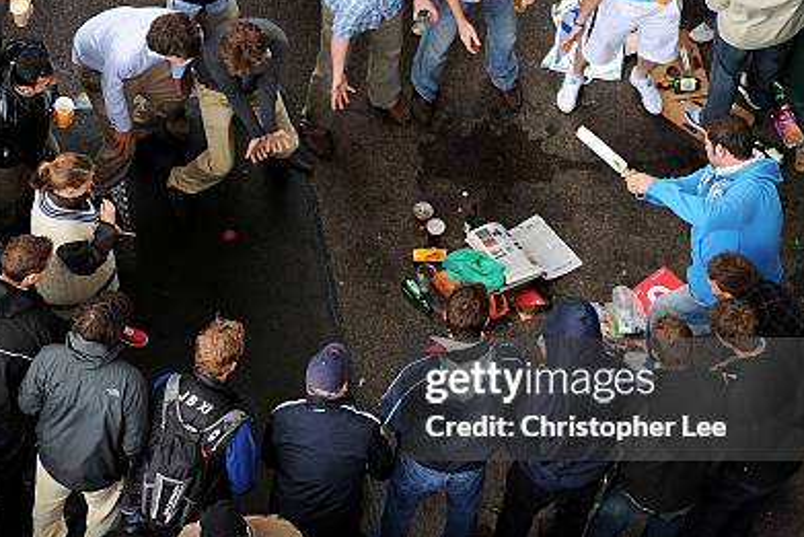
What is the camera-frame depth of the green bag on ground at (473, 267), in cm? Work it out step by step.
Edges: (442, 262), (506, 280)
Physical span parallel to the image plane ~ 39.1 cm
Span in the image = sqrt((506 - 442)**2 + (280 - 262)**2) = 66 px
Focal length ~ 1560 px
Distance = focal length * physical span / span in the image = 1560 * 39.1 / 66 = 924.2 cm
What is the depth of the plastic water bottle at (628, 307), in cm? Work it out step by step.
Edges: (624, 285), (632, 336)
Physical span parallel to the image plane ~ 29.7 cm
Span in the image = sqrt((632 - 624)**2 + (336 - 285)**2) = 52 px
Distance = focal length * physical span / span in the image = 1560 * 29.7 / 52 = 891.0 cm
